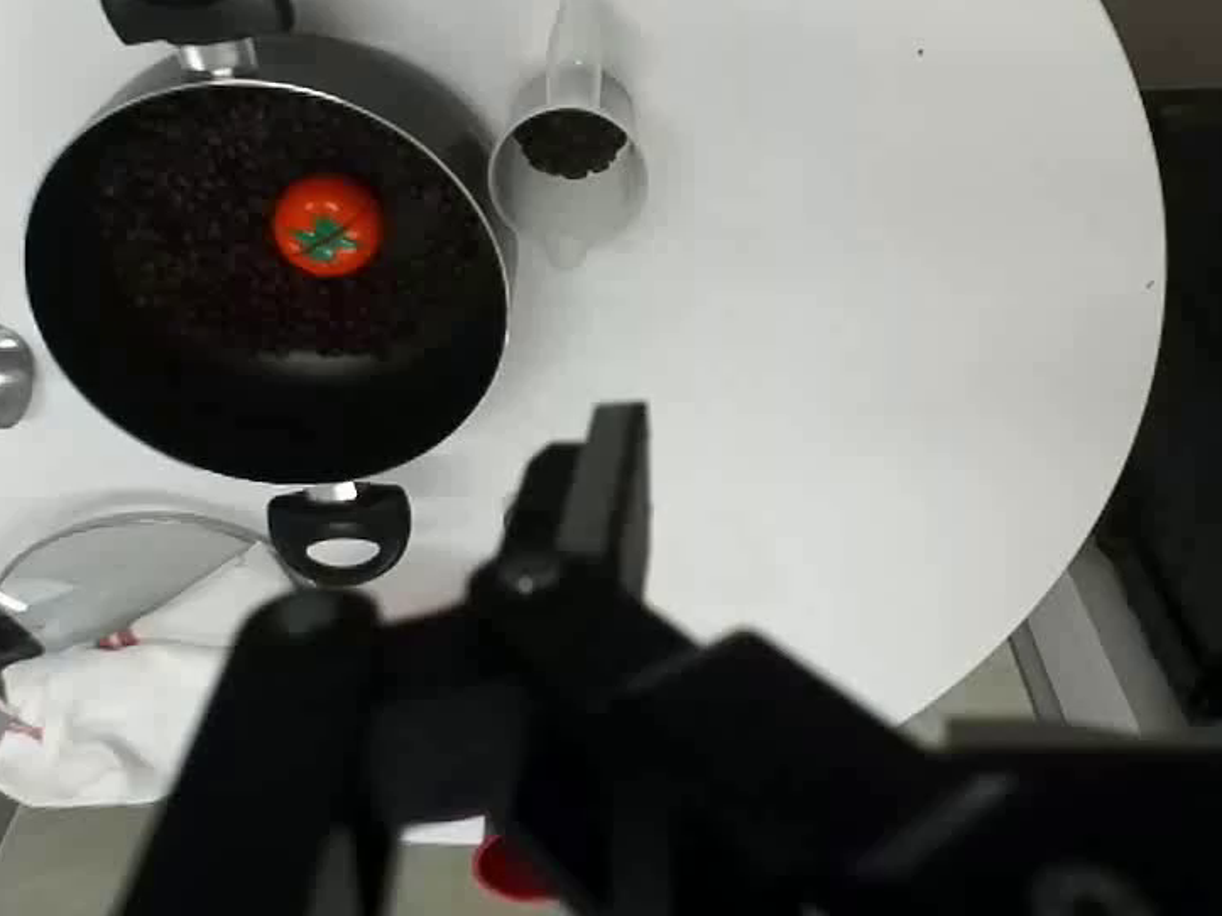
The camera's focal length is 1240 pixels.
the tomato seen at <332, 225> width: 6.1 cm
the black pot seen at <271, 411> camera distance: 75.7 cm
spatial distance the black pot seen at <271, 411> to the tomato seen at <332, 225>: 13.4 cm
